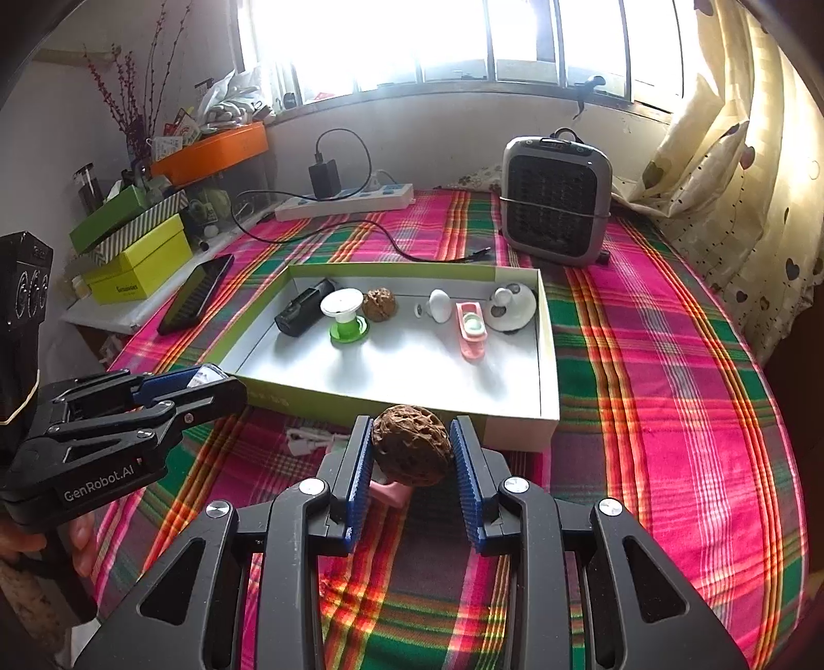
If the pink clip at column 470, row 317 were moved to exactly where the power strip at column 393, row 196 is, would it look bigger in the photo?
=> no
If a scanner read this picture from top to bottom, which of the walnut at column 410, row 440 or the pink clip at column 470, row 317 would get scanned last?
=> the walnut
